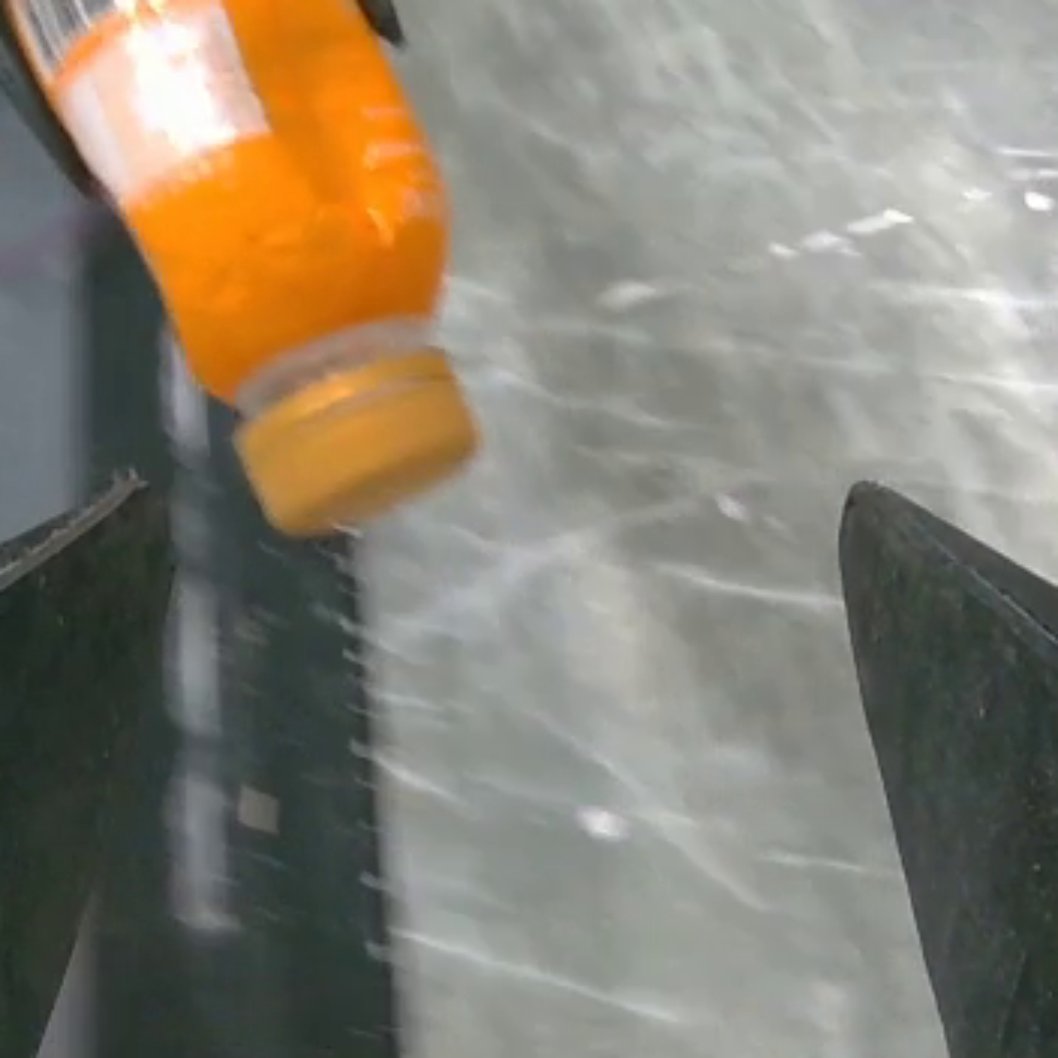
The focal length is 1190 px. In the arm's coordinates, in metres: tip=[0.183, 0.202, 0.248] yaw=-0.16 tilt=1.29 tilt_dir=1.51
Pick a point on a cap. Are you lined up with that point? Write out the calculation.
Cap: at (380, 431)
Spot straight below the gripper: (797, 715)
Gap right in the picture ≈ -0.031 m
Gap up in the picture ≈ 0.021 m
Picture right, in the arm's axes = (cos(yaw), sin(yaw)) = (cos(-0.16), sin(-0.16)) = (0.987, -0.159)
Picture up, in the arm's axes = (-sin(yaw), cos(yaw)) = (0.159, 0.987)
Move = gap right × picture right + gap up × picture up = -0.031 × (0.987, -0.159) + 0.021 × (0.159, 0.987) = (-0.027, 0.026) m
Target = tip + move = (0.183, 0.202) + (-0.027, 0.026) = (0.156, 0.228) m
Length of the move = √((-0.027)² + 0.026²) = 0.037 m
Lined up (within 0.02 m)? 0.037 ≥ 0.02, so no
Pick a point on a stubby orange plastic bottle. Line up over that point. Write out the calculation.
Stubby orange plastic bottle: at (205, 55)
Spot straight below the gripper: (797, 715)
Gap right in the picture ≈ -0.053 m
Gap up in the picture ≈ 0.081 m
Picture right, in the arm's axes = (cos(yaw), sin(yaw)) = (cos(-0.16), sin(-0.16)) = (0.987, -0.159)
Picture up, in the arm's axes = (-sin(yaw), cos(yaw)) = (0.159, 0.987)
Move = gap right × picture right + gap up × picture up = -0.053 × (0.987, -0.159) + 0.081 × (0.159, 0.987) = (-0.039, 0.088) m
Target = tip + move = (0.183, 0.202) + (-0.039, 0.088) = (0.144, 0.290) m
Length of the move = √((-0.039)² + 0.088²) = 0.096 m
Already lined up (within 0.02 m)? 0.096 ≥ 0.02, so no
